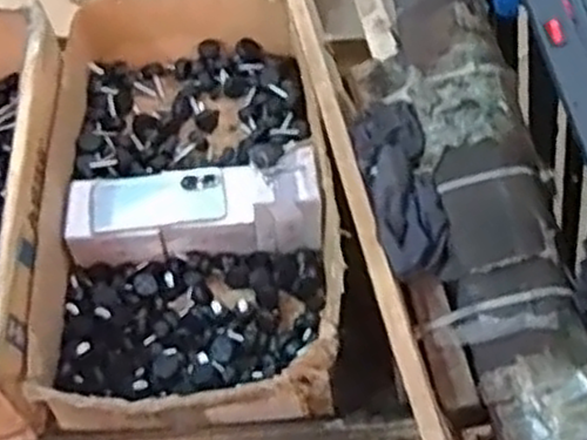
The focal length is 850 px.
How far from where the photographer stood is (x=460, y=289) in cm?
84.4

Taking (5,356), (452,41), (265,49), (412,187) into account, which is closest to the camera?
(5,356)

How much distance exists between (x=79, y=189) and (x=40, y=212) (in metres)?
0.113

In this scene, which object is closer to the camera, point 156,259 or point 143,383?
point 143,383

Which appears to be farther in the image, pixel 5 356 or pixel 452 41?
pixel 452 41

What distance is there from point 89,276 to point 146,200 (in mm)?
119

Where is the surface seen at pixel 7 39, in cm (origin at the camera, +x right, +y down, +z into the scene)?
(-38.8, -24.5, 113.3)

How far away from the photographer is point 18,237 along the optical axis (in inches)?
35.18

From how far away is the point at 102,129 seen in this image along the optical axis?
1165 millimetres

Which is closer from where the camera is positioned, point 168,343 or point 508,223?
point 508,223

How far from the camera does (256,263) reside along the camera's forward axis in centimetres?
104.8

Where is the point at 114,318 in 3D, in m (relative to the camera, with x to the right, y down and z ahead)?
(-0.211, 0.116, 0.997)

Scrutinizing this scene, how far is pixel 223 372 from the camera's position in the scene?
0.938m

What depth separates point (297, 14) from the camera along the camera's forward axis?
1083mm

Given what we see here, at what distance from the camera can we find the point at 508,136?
3.049 feet

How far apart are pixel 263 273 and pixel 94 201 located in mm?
226

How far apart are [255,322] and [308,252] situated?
0.115 metres

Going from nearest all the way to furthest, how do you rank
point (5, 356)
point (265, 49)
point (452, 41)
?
1. point (5, 356)
2. point (452, 41)
3. point (265, 49)

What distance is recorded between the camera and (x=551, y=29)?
724mm

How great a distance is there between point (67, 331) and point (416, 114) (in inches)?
18.49

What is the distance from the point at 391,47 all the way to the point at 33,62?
45.3 cm

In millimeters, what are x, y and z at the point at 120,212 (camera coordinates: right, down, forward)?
(-212, -9, 1029)

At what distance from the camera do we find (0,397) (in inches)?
33.16
